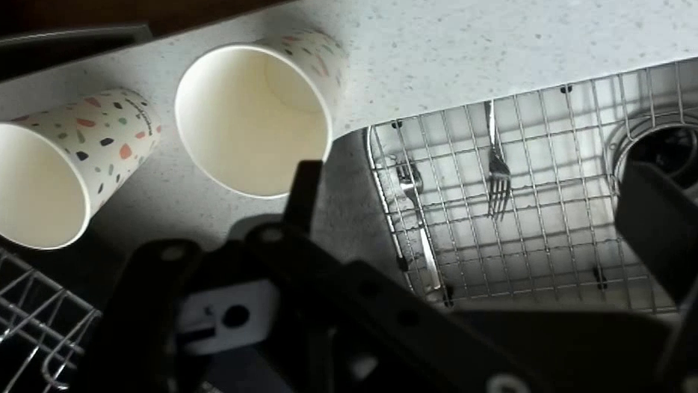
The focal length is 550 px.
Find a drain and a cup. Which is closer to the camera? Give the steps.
Drain: pixel (671, 141), depth ≈ 62.6 cm
Cup: pixel (43, 163), depth ≈ 38.7 cm
Depths: 38.7 < 62.6
Answer: cup
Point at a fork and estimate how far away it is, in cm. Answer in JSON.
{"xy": [498, 178], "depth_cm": 63.5}
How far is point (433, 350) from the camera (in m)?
0.076
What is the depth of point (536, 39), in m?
0.358
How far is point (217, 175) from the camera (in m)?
0.310
